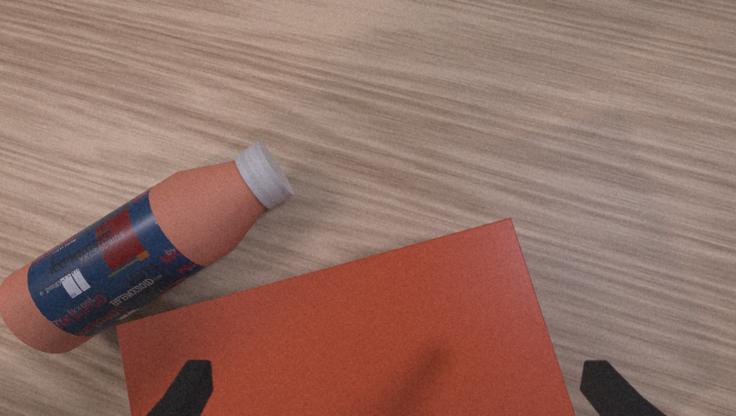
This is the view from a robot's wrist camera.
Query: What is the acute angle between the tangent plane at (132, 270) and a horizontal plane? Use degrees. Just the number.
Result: 33
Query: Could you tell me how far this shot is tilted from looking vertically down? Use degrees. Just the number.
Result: 9
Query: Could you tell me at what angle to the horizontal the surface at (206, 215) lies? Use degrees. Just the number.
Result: 31
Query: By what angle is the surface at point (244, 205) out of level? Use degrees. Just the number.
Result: 50
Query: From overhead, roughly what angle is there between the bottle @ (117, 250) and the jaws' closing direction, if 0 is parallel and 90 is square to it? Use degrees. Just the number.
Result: 32
